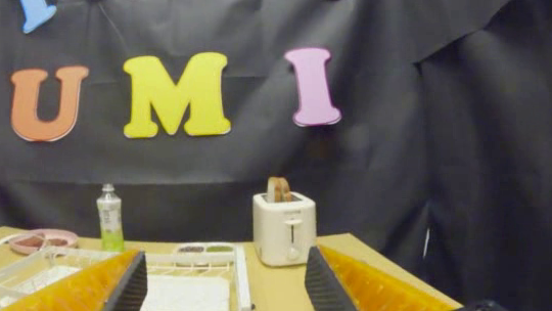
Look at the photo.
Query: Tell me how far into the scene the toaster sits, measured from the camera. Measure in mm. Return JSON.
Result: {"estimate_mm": 693}
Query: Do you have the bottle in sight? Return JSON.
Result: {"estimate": true}
